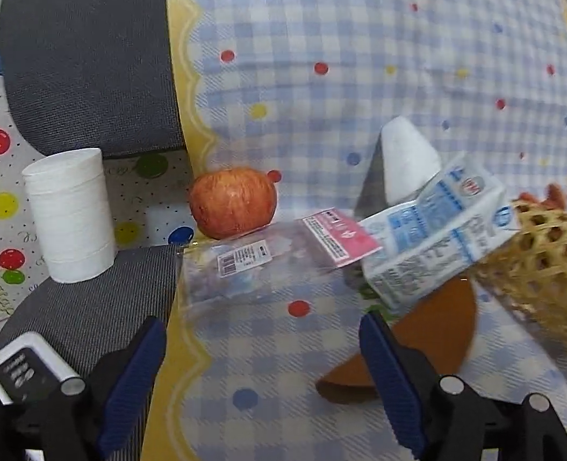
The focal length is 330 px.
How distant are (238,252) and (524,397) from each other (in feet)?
0.823

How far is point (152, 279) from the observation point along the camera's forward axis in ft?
0.853

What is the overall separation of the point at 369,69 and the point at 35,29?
1.066 feet

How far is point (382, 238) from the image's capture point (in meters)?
0.224

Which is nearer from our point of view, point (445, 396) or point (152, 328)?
point (445, 396)

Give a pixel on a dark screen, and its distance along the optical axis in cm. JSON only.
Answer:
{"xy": [21, 372], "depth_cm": 14.5}

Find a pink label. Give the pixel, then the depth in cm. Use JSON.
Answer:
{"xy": [343, 238], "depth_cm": 24.1}

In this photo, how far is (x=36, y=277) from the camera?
41.5 cm

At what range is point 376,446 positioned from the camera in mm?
144

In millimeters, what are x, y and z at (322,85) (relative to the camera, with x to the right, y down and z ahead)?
(37, -133, 284)

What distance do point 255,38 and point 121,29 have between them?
0.121 metres

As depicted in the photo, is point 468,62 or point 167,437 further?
point 468,62

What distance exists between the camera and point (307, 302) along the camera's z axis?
23.6 centimetres

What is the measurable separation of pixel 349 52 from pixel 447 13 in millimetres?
149

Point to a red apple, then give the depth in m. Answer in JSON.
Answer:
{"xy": [232, 202], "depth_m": 0.286}

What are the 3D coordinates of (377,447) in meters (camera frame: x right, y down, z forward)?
(0.051, 0.113, 0.143)

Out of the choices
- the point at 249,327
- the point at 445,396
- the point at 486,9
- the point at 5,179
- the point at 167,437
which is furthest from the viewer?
the point at 5,179

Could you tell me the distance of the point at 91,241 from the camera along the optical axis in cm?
24.6

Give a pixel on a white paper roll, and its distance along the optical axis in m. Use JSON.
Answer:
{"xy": [69, 215], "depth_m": 0.225}

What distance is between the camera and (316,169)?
1.117 feet

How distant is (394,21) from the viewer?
0.265 m
